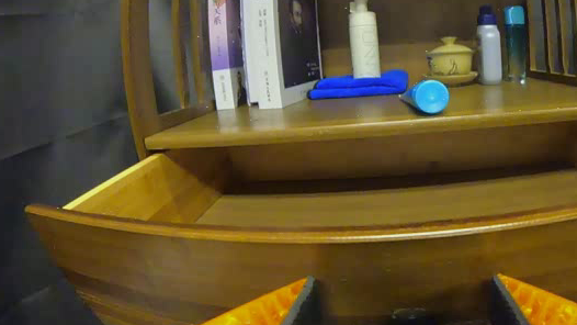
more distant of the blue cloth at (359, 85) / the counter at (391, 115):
The blue cloth
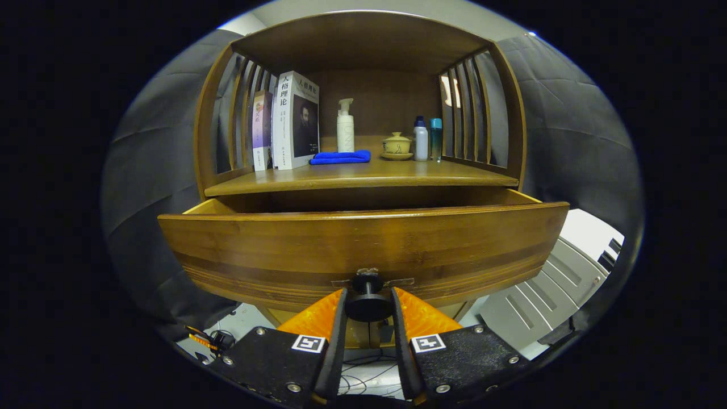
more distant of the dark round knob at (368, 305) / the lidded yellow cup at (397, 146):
The lidded yellow cup
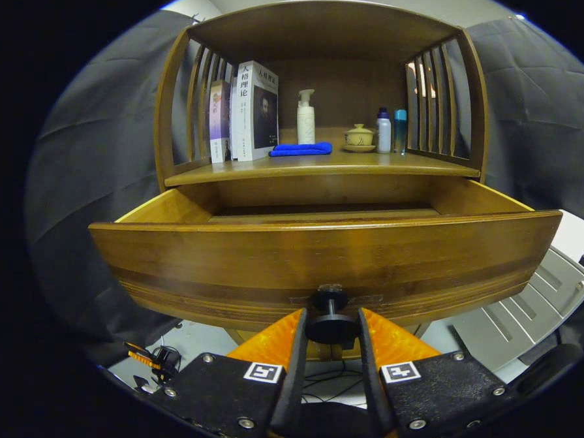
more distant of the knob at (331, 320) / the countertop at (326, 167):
The countertop
